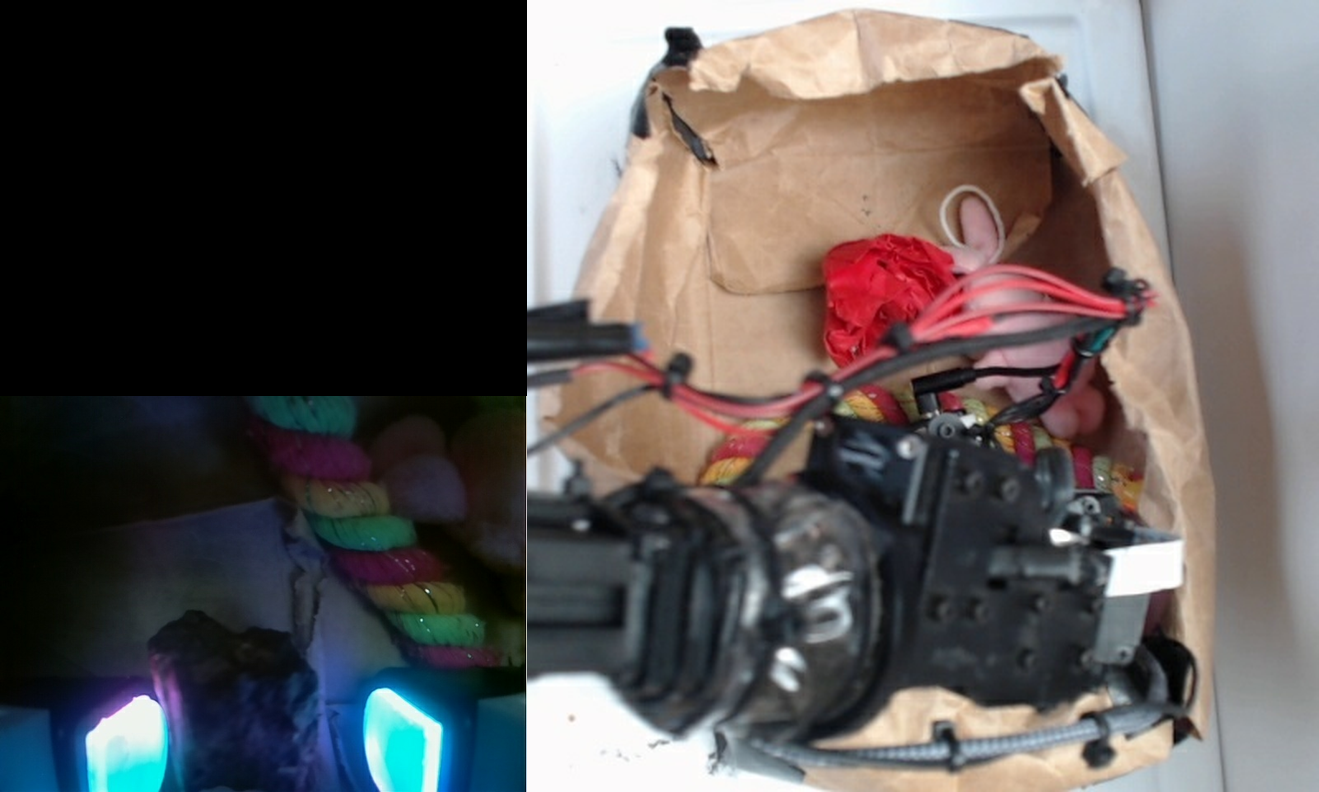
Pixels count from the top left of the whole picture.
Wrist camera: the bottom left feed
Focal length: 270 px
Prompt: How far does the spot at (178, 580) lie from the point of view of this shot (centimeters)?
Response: Roughly 6.7 cm from the viewpoint.

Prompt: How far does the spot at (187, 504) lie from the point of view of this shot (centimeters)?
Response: Roughly 6.5 cm from the viewpoint.

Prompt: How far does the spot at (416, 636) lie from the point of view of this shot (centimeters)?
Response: Roughly 6.3 cm from the viewpoint.

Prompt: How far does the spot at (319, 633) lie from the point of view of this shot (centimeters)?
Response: Roughly 7.1 cm from the viewpoint.

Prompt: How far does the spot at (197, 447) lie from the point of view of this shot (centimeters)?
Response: Roughly 5.9 cm from the viewpoint.

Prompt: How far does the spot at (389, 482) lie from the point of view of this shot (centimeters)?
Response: Roughly 6.1 cm from the viewpoint.

